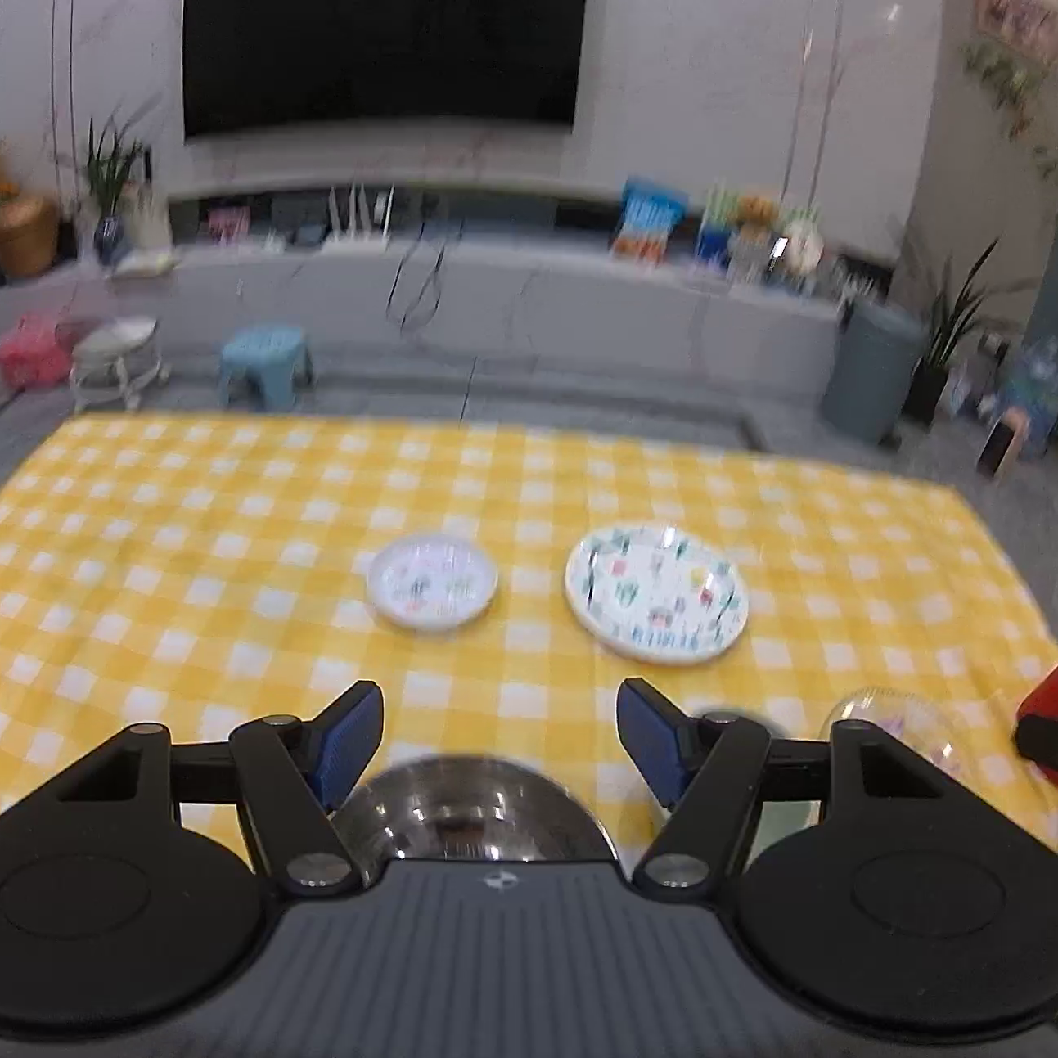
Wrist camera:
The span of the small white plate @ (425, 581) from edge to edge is 9.9 cm.
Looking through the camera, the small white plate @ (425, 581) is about 46.9 cm away.
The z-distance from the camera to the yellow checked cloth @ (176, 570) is 46.3 cm.
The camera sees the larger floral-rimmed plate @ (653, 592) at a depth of 47.3 cm.
